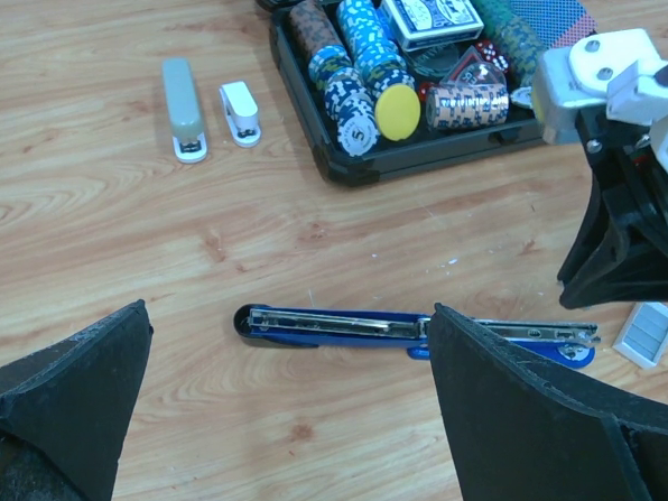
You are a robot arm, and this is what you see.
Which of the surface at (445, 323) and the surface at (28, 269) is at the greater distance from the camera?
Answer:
That would be the surface at (28, 269).
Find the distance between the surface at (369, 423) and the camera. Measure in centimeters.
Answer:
Roughly 36.1 centimetres.
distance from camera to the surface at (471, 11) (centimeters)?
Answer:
Estimated at 52.3 centimetres.
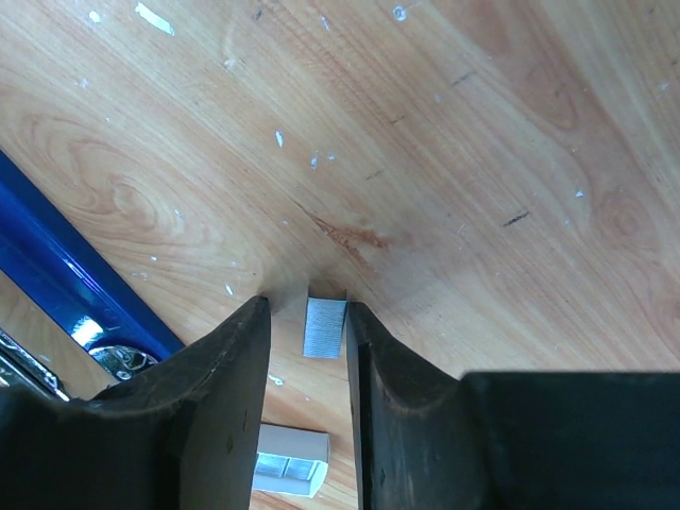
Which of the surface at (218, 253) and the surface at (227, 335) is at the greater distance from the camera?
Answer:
That would be the surface at (218, 253).
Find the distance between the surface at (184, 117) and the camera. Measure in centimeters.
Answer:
Roughly 11.2 centimetres.
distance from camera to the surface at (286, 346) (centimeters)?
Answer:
Estimated at 16.1 centimetres.
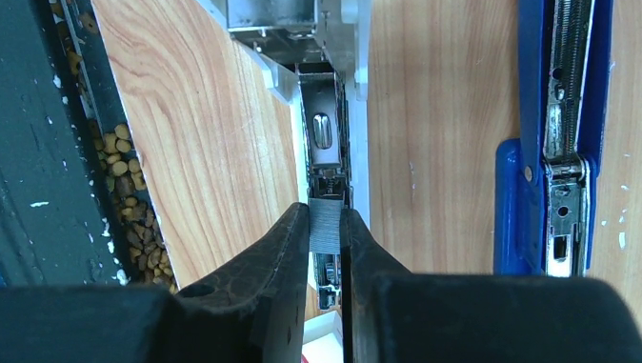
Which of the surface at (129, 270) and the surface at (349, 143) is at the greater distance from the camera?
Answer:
That would be the surface at (129, 270).
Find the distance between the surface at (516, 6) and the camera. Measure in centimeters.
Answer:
Roughly 14.6 centimetres.
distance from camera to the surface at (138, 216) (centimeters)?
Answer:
Estimated at 20.9 centimetres.
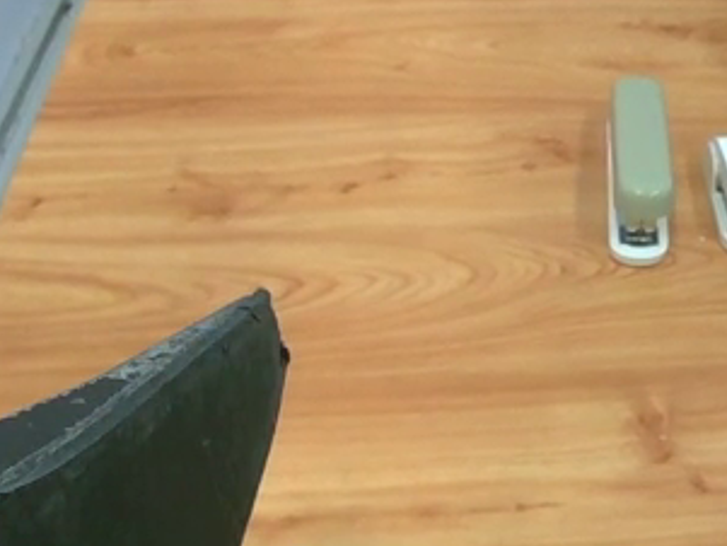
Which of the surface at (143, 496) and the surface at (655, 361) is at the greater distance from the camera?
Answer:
That would be the surface at (655, 361).
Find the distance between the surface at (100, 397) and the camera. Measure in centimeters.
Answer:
Roughly 11.2 centimetres.
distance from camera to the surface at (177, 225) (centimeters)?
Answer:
Estimated at 55.9 centimetres.
